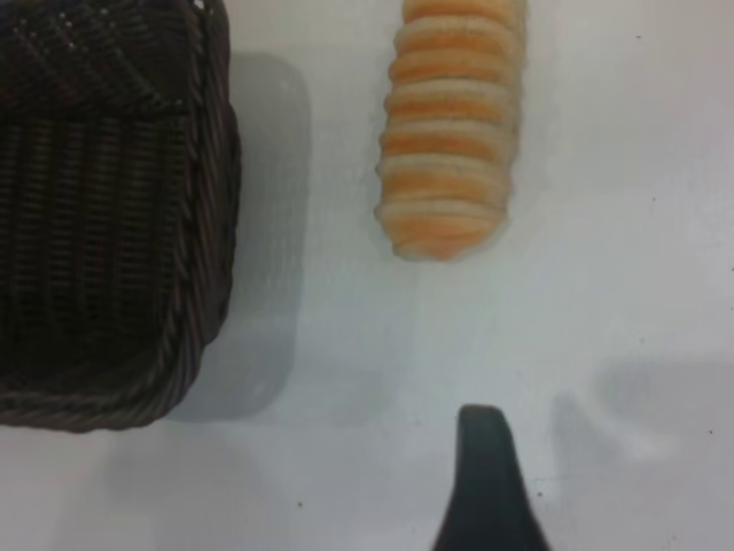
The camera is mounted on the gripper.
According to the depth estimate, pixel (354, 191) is 362 mm from the camera.
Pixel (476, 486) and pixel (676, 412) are 242 mm apart.
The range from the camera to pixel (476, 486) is 96 mm.
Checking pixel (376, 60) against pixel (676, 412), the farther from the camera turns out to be pixel (376, 60).
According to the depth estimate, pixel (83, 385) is 297 mm from the camera.
